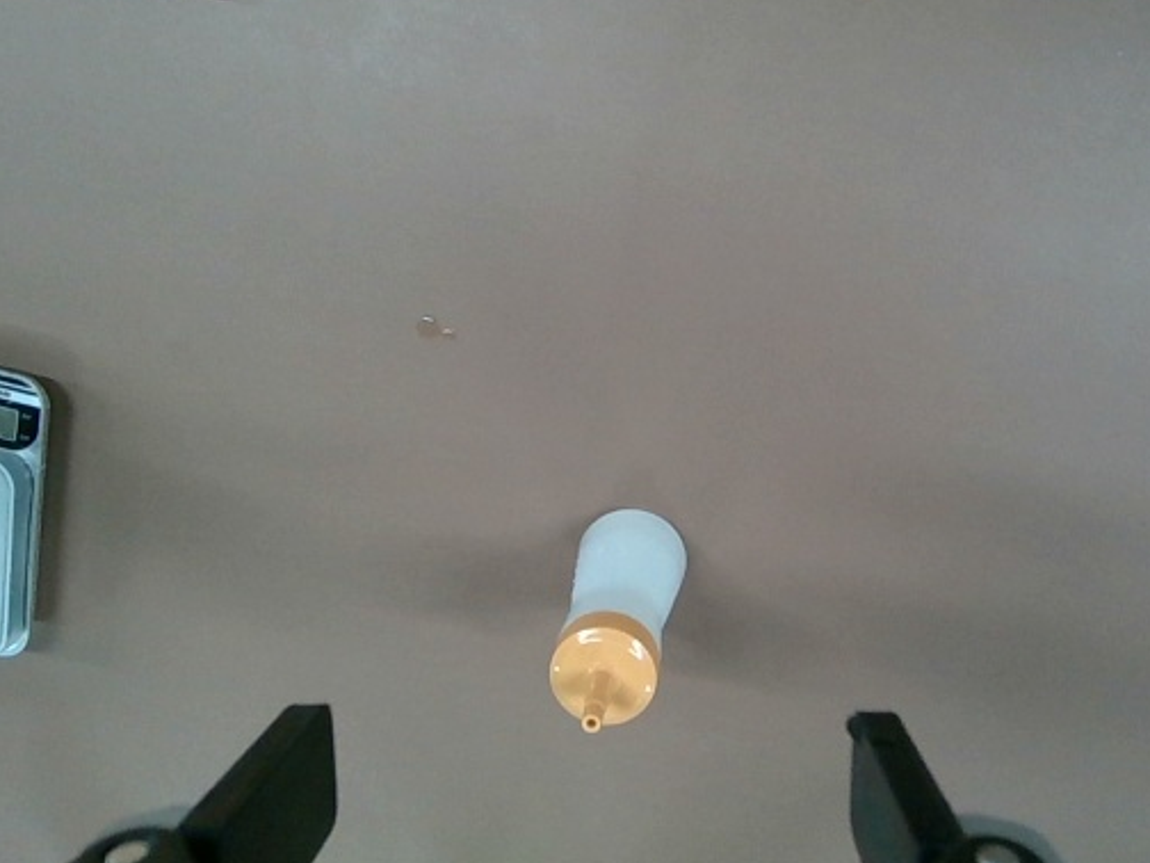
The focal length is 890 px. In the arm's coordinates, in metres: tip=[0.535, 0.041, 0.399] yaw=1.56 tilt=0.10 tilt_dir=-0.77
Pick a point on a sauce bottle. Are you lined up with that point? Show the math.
Sauce bottle: pixel (614, 624)
Spot straight below the gripper: (679, 381)
Offset right in the picture ≈ -0.028 m
Offset up in the picture ≈ -0.097 m
Picture right, in the arm's axes = (cos(yaw), sin(yaw)) = (cos(1.56), sin(1.56)) = (0.011, 1.000)
Picture up, in the arm's axes = (-sin(yaw), cos(yaw)) = (-1.000, 0.011)
Move = offset right × picture right + offset up × picture up = -0.028 × (0.011, 1.000) + (-0.097) × (-1.000, 0.011) = (0.097, -0.029) m
Goal = tip + move = (0.535, 0.041) + (0.097, -0.029) = (0.632, 0.012) m
Length of the move = √(0.097² + (-0.029)²) = 0.101 m
Lined up (within 0.02 m)? 0.101 ≥ 0.02, so no
